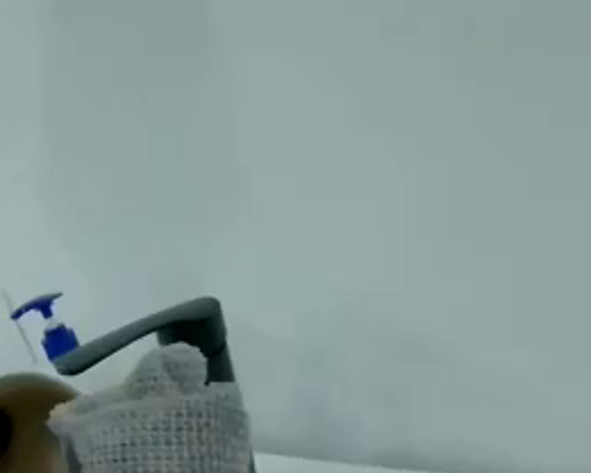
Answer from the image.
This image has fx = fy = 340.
(1) How much distance lies between the point at (69, 223) and the point at (369, 103), point to point in mm? Answer in JSON.
Solution: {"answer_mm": 313}
(2) Distance from camera: which is greater, the point at (221, 223) or the point at (487, 367)? Answer in JSON.
Solution: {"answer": "point at (221, 223)"}
(3) Which is nearer to the camera, would you say: the point at (132, 183) or the point at (369, 103)? Answer in JSON.
Solution: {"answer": "point at (369, 103)"}
(4) Checking: how far is the point at (146, 296) from my camera right now in mm? Answer in JSON.
Solution: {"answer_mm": 320}
(5) Is distance camera to the point at (276, 428) smaller than 500 mm? Answer in JSON.
Solution: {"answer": true}
